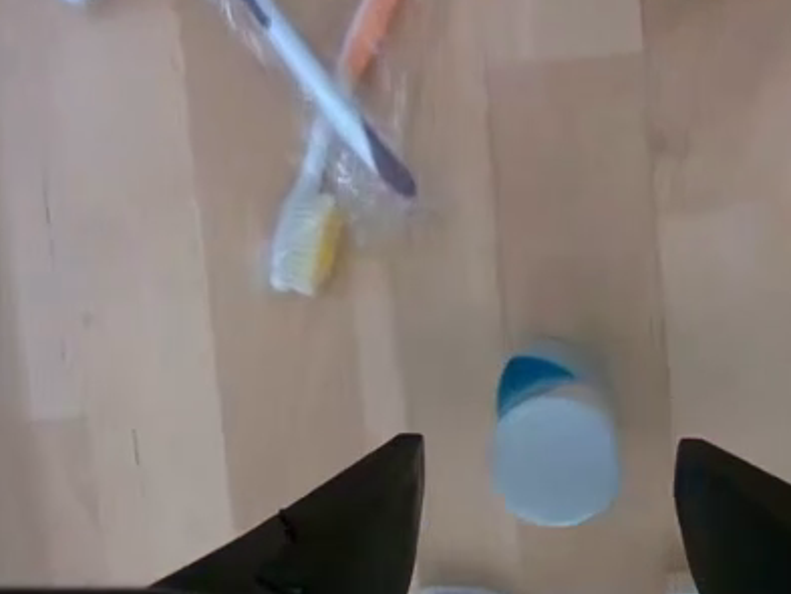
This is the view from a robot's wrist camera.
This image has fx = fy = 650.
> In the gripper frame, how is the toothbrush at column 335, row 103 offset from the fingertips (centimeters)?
5.3 to the left, 5.8 up, 9.6 forward
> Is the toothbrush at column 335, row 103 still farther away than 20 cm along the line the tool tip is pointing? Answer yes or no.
No
